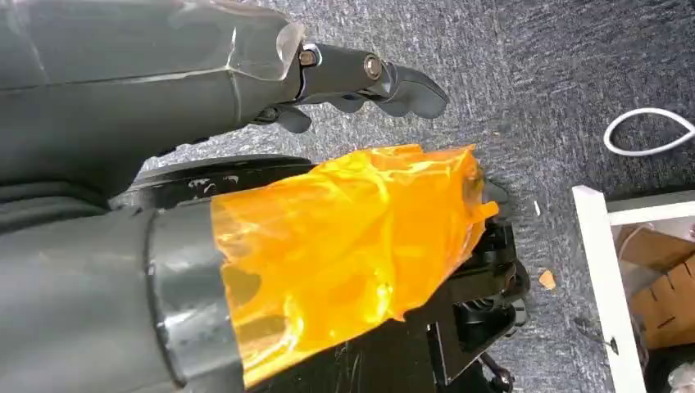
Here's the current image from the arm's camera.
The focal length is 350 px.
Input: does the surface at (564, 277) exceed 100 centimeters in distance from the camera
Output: Nope
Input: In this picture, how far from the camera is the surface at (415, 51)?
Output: Approx. 59.1 centimeters
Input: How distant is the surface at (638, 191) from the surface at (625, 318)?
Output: Approx. 18.2 centimeters
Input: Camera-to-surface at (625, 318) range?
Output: Approx. 38.4 centimeters
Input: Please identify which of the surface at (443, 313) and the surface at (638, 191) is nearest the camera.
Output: The surface at (443, 313)
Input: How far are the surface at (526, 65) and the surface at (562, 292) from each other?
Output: Approx. 34.3 centimeters
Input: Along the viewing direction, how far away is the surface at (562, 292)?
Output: Approx. 51.7 centimeters
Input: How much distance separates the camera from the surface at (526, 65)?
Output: Approx. 51.7 centimeters
